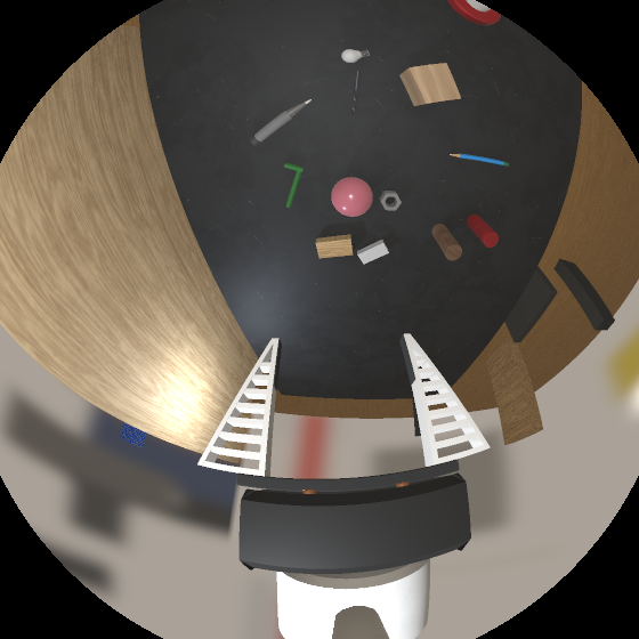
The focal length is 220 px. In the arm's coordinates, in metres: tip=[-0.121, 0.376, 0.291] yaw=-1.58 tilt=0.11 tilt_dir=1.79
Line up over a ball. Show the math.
Ball: pixel (352, 196)
Spot straight below the gripper: (345, 200)
Offset right in the picture ≈ 0.010 m
Offset up in the picture ≈ 0.006 m
Picture right, in the arm's axes = (cos(yaw), sin(yaw)) = (cos(-1.58), sin(-1.58)) = (-0.009, -1.000)
Picture up, in the arm's axes = (-sin(yaw), cos(yaw)) = (1.000, -0.009)
Move = offset right × picture right + offset up × picture up = 0.010 × (-0.009, -1.000) + 0.006 × (1.000, -0.009) = (0.006, -0.010) m
Goal = tip + move = (-0.121, 0.376) + (0.006, -0.010) = (-0.115, 0.366) m
Length of the move = √(0.006² + (-0.010)²) = 0.012 m
Lined up before the move (within 0.02 m)? 0.012 < 0.02, so yes
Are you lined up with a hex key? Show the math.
Hex key: pixel (294, 182)
Spot straight below the gripper: (345, 200)
Offset right in the picture ≈ -0.085 m
Offset up in the picture ≈ 0.016 m
Picture right, in the arm's axes = (cos(yaw), sin(yaw)) = (cos(-1.58), sin(-1.58)) = (-0.009, -1.000)
Picture up, in the arm's axes = (-sin(yaw), cos(yaw)) = (1.000, -0.009)
Move = offset right × picture right + offset up × picture up = -0.085 × (-0.009, -1.000) + 0.016 × (1.000, -0.009) = (0.017, 0.085) m
Goal = tip + move = (-0.121, 0.376) + (0.017, 0.085) = (-0.104, 0.461) m
Length of the move = √(0.017² + 0.085²) = 0.087 m
Lined up (within 0.02 m)? 0.087 ≥ 0.02, so no
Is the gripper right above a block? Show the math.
Block: pixel (334, 245)
Spot straight below the gripper: (345, 200)
Offset right in the picture ≈ -0.017 m
Offset up in the picture ≈ -0.108 m
Picture right, in the arm's axes = (cos(yaw), sin(yaw)) = (cos(-1.58), sin(-1.58)) = (-0.009, -1.000)
Picture up, in the arm's axes = (-sin(yaw), cos(yaw)) = (1.000, -0.009)
Move = offset right × picture right + offset up × picture up = -0.017 × (-0.009, -1.000) + (-0.108) × (1.000, -0.009) = (-0.108, 0.018) m
Goal = tip + move = (-0.121, 0.376) + (-0.108, 0.018) = (-0.229, 0.394) m
Length of the move = √((-0.108)² + 0.018²) = 0.109 m
Lined up (within 0.02 m)? 0.109 ≥ 0.02, so no
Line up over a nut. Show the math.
Nut: pixel (393, 204)
Spot straight below the gripper: (345, 200)
Offset right in the picture ≈ 0.085 m
Offset up in the picture ≈ -0.021 m
Picture right, in the arm's axes = (cos(yaw), sin(yaw)) = (cos(-1.58), sin(-1.58)) = (-0.009, -1.000)
Picture up, in the arm's axes = (-sin(yaw), cos(yaw)) = (1.000, -0.009)
Move = offset right × picture right + offset up × picture up = 0.085 × (-0.009, -1.000) + (-0.021) × (1.000, -0.009) = (-0.022, -0.085) m
Goal = tip + move = (-0.121, 0.376) + (-0.022, -0.085) = (-0.143, 0.291) m
Length of the move = √((-0.022)² + (-0.085)²) = 0.088 m
Lined up before the move (within 0.02 m)? 0.088 ≥ 0.02, so no
